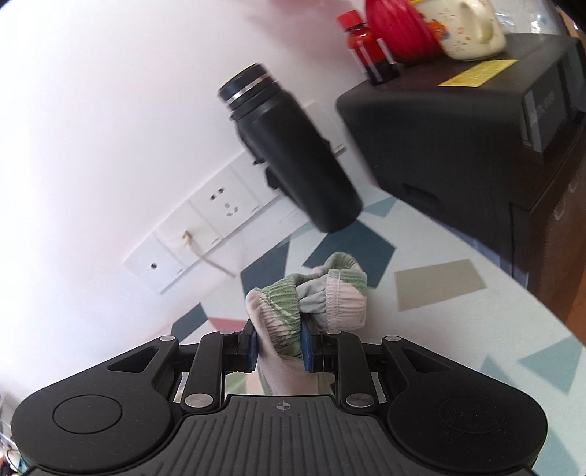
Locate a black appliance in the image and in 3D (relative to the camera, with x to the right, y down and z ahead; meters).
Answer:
[457,146], at (0.153, -0.093, 0.184)

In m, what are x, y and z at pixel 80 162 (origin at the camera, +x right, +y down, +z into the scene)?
(-0.316, -0.148, 0.337)

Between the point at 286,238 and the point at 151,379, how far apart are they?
1.325 feet

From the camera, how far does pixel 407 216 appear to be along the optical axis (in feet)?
0.999

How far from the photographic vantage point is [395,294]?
0.801 feet

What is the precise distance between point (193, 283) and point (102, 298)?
0.664 ft

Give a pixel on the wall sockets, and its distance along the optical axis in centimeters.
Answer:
(219,204), 42.3 centimeters

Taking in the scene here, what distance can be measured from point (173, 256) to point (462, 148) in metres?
0.440

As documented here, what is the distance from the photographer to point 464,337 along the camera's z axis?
169 millimetres

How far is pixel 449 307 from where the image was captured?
0.639 ft

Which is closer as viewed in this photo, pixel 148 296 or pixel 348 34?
pixel 348 34

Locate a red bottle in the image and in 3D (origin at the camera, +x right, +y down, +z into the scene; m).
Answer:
(366, 44), at (0.106, -0.254, 0.244)

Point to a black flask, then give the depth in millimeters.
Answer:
[293,154], 323 millimeters

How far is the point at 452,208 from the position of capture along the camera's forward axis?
0.253m

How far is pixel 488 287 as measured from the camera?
7.04 inches

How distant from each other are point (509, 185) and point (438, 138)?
8.1 cm

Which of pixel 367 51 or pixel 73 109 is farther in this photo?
pixel 73 109

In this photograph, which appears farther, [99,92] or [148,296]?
[148,296]

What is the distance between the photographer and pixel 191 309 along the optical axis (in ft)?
1.615

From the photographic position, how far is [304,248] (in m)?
0.398

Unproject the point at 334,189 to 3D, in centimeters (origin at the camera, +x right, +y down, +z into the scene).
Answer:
(7.3, -8.6, 35.0)
